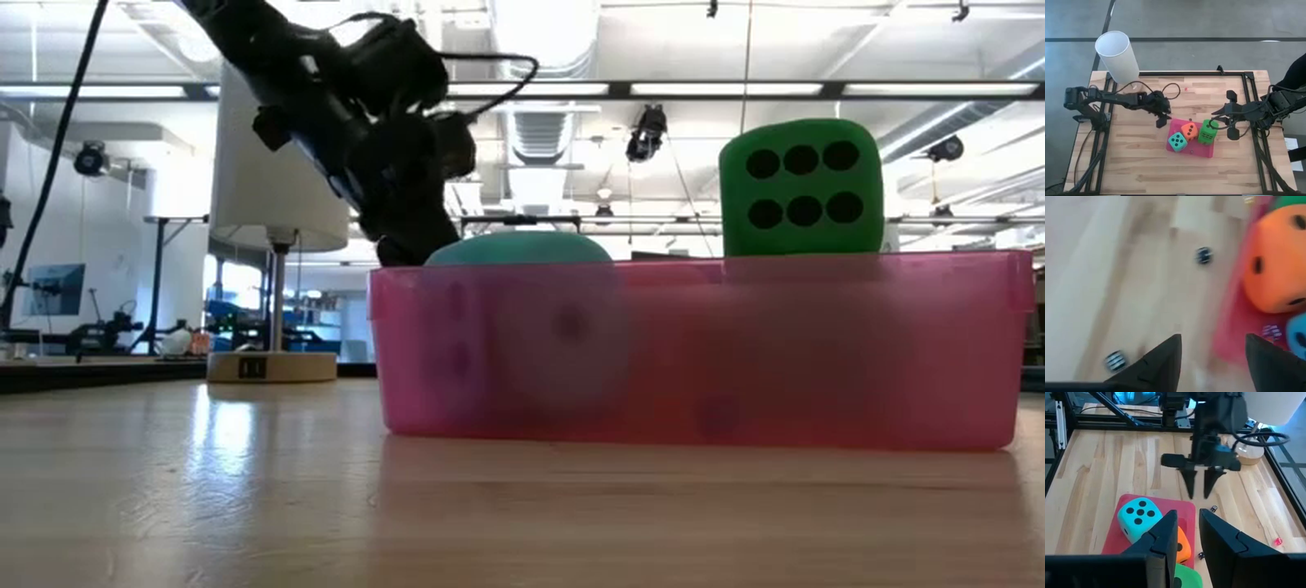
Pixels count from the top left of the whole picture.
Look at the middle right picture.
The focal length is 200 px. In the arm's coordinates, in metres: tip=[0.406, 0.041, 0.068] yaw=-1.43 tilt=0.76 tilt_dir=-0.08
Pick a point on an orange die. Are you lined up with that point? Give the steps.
Orange die: at (1302, 253)
Spot straight below the gripper: (1191, 360)
Error right in the image ≈ 0.074 m
Error up in the image ≈ 0.071 m
Image right, in the arm's axes = (cos(yaw), sin(yaw)) = (cos(-1.43), sin(-1.43)) = (0.140, -0.990)
Image up, in the arm's axes = (-sin(yaw), cos(yaw)) = (0.990, 0.140)
Move = error right * image right + error up * image up = 0.074 * (0.140, -0.990) + 0.071 * (0.990, 0.140) = (0.081, -0.063) m
Goal = tip + move = (0.406, 0.041) + (0.081, -0.063) = (0.487, -0.022) m
Distance to move = sqrt(0.081^2 + (-0.063)^2) = 0.103 m
Lined up (within 0.02 m)? 0.103 >= 0.02, so no
